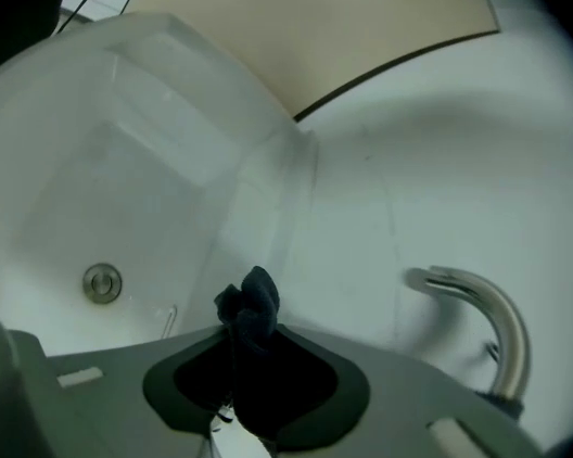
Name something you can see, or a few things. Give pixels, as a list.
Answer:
- faucet (483, 310)

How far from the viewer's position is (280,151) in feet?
1.217

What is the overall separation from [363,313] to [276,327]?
11.1 centimetres

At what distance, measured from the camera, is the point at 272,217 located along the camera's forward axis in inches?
11.25

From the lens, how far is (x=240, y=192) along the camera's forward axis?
11.22 inches

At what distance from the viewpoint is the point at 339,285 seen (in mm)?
185

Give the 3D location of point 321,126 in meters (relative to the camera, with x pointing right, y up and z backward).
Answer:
(0.105, 0.291, -0.434)

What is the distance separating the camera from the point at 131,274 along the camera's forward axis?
0.187 meters

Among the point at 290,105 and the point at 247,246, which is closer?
the point at 247,246

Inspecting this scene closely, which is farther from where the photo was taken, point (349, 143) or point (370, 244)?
point (349, 143)

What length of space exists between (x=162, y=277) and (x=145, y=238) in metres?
0.076

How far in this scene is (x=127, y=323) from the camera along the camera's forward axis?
0.159 m

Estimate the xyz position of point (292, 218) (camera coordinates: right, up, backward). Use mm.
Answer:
(10, 18, -285)

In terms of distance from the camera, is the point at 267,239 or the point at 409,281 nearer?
the point at 409,281

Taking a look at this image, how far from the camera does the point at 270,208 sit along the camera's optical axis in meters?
0.293

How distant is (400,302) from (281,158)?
0.343 meters

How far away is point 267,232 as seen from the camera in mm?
269

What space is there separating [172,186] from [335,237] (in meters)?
0.295
